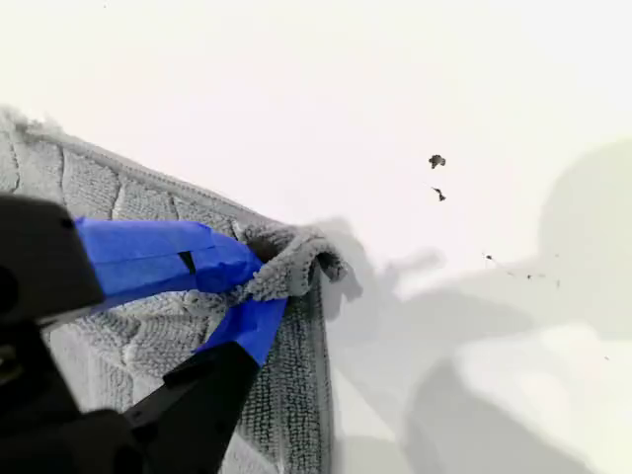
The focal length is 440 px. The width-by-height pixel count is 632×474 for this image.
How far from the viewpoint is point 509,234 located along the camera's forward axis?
0.390 feet

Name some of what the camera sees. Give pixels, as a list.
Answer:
- towel (297, 386)

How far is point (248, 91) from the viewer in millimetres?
133

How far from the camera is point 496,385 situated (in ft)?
0.433

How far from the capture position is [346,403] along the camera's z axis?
0.154 metres

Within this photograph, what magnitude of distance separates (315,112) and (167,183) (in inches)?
2.29

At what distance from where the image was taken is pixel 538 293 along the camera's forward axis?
0.395 feet

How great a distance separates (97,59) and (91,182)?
0.044m

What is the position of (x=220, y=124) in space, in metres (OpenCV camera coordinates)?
(-0.031, -0.035, 0.139)

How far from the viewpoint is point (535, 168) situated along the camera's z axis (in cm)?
11.2

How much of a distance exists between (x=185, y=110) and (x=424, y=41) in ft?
0.246

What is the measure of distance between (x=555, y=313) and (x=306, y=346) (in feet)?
0.251

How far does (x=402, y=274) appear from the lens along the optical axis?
133 millimetres

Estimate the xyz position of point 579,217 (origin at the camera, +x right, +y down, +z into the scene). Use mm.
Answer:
(64, -5, 111)

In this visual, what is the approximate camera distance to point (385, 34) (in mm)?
116
